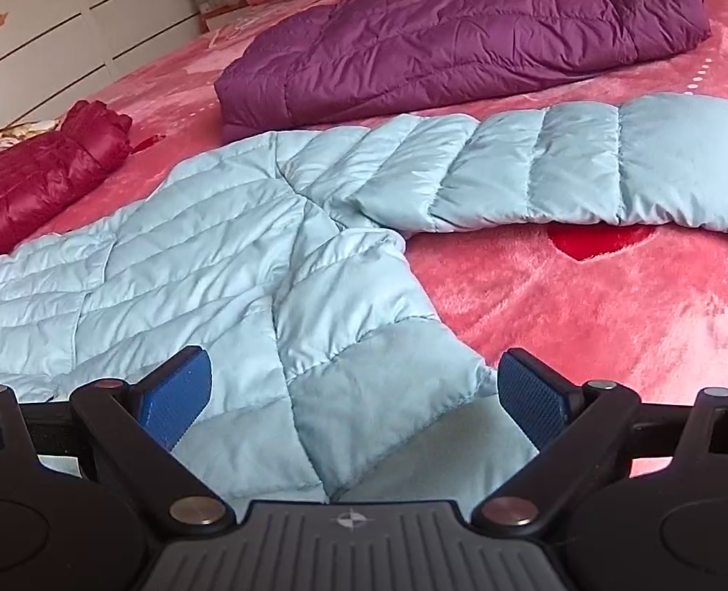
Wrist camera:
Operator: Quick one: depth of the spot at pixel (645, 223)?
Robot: About 259 mm
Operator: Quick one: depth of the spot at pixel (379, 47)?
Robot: About 468 mm
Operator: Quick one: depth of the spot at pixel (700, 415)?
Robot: About 74 mm
